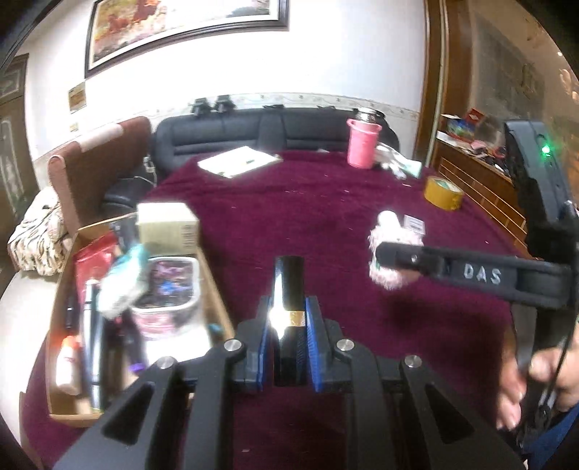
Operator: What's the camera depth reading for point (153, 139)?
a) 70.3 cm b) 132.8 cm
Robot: b
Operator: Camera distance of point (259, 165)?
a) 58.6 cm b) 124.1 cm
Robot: a
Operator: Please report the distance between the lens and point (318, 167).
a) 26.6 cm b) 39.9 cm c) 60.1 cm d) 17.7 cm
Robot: c
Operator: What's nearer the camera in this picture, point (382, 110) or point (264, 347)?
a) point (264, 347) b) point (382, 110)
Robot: a
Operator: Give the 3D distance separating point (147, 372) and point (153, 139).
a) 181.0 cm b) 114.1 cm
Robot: a
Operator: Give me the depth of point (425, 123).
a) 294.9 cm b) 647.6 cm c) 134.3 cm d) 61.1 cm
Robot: c
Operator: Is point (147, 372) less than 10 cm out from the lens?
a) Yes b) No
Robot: a
